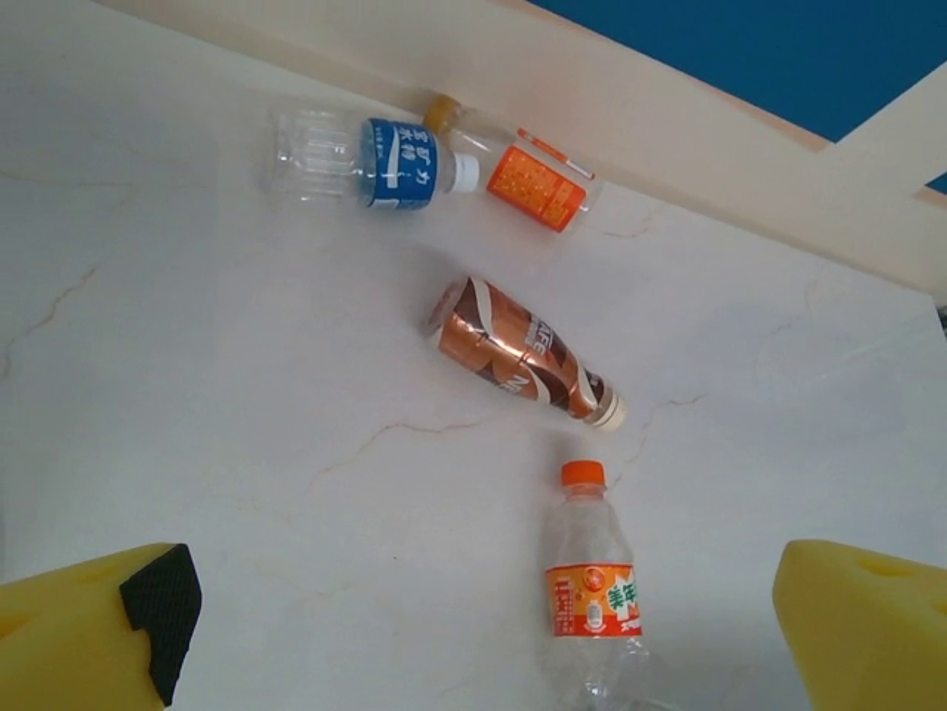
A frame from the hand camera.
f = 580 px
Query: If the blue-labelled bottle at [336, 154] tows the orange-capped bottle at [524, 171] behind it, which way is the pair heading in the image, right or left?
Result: left
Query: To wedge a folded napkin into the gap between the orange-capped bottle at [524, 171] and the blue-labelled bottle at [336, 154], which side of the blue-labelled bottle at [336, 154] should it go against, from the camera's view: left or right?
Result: right
